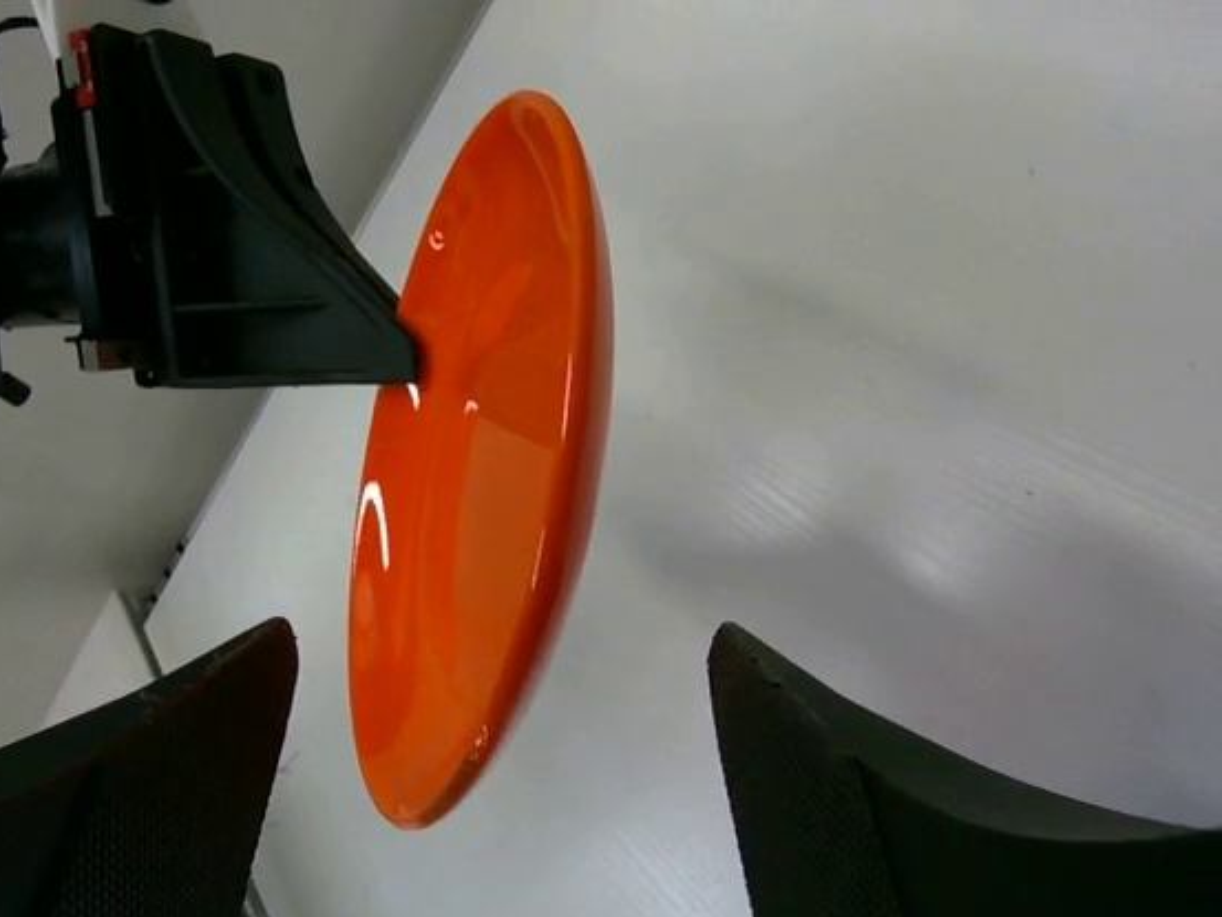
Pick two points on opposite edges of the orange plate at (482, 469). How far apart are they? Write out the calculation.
Actual size: about 13.6 cm
Edges: (423, 825), (544, 97)
Size in pixels = sqrt((544 - 423)^2 + (825 - 97)^2) = 738 px
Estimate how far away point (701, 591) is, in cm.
42.3
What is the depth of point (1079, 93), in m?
0.364
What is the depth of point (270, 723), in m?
0.136
